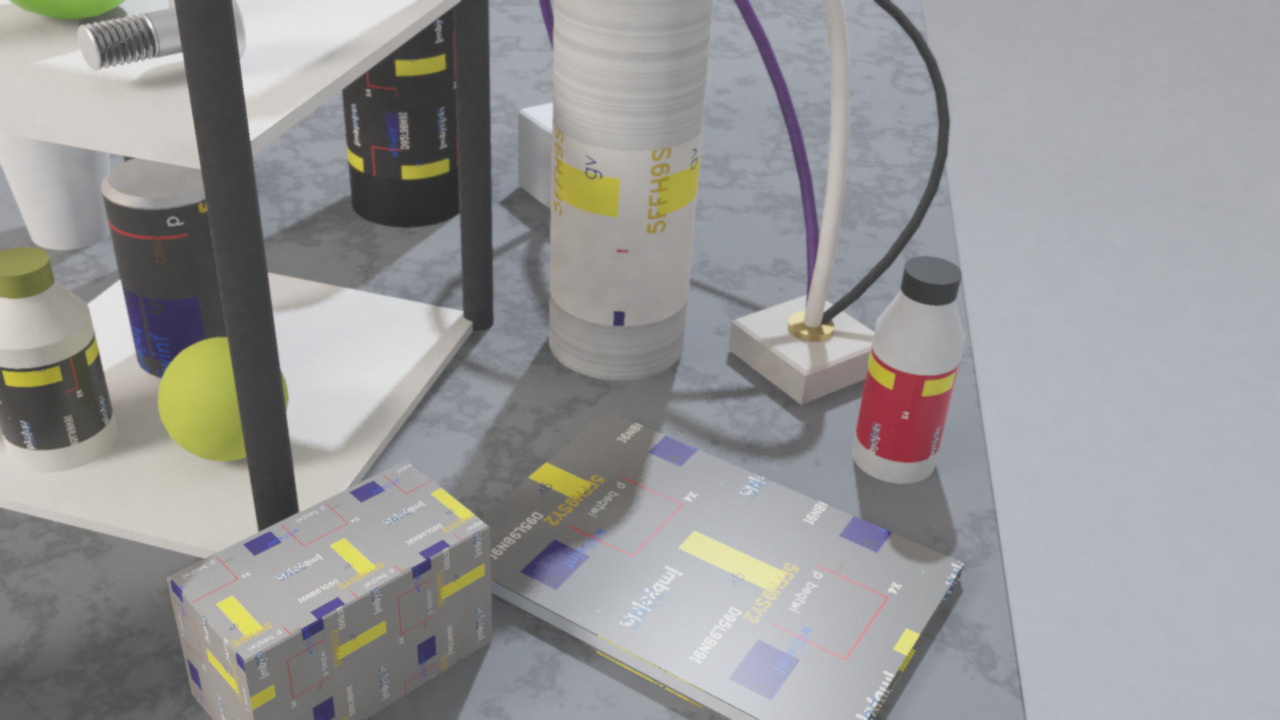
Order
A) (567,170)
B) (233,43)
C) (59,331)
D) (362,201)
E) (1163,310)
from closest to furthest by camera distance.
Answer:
1. (233,43)
2. (59,331)
3. (567,170)
4. (362,201)
5. (1163,310)

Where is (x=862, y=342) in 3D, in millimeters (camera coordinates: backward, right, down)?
(-773, 140, -11)

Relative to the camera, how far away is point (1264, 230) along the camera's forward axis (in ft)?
10.031

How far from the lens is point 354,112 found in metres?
0.881

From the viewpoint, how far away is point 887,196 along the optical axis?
1008 mm

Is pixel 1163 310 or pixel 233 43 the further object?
pixel 1163 310

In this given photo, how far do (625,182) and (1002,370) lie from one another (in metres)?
1.924

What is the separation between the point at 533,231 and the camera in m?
0.926

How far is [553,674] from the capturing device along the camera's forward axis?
569mm

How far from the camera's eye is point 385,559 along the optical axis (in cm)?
52.2

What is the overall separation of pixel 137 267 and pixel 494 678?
313 mm

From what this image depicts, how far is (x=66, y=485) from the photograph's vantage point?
2.130 ft

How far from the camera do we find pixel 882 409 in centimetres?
67.8

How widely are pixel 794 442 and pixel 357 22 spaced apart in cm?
33.7

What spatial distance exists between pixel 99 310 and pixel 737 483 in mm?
429

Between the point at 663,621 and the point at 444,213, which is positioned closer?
the point at 663,621

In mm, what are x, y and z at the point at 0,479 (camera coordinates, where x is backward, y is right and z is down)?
(-650, -338, 63)
